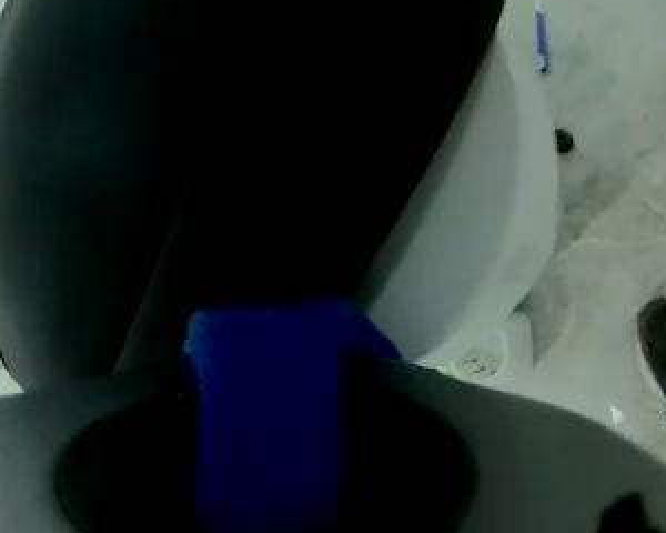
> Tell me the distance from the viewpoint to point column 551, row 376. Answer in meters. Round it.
0.55 meters
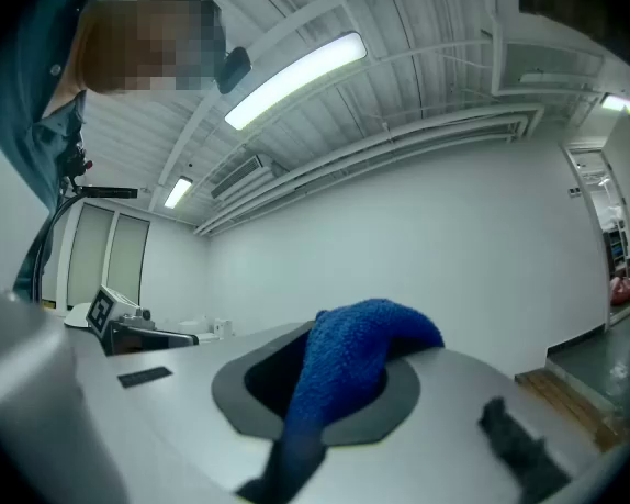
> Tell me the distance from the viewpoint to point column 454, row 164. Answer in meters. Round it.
1.25 meters
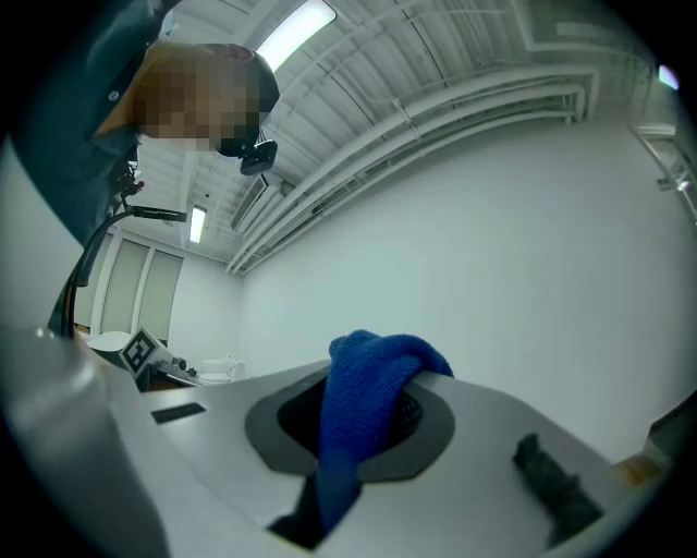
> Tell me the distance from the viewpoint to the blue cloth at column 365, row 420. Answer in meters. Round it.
0.06 meters
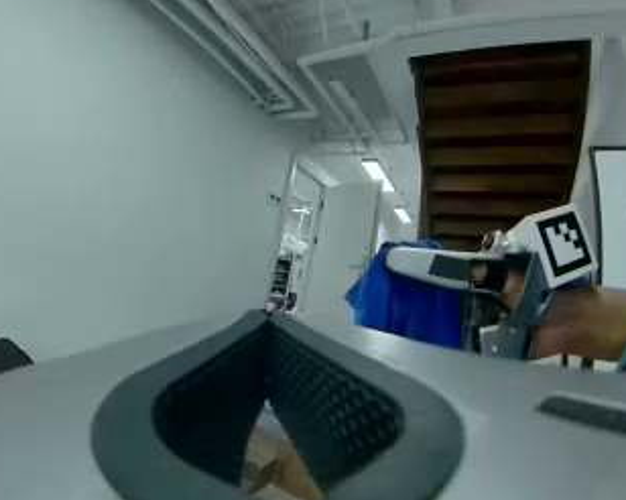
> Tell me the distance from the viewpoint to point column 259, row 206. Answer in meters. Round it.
2.66 meters
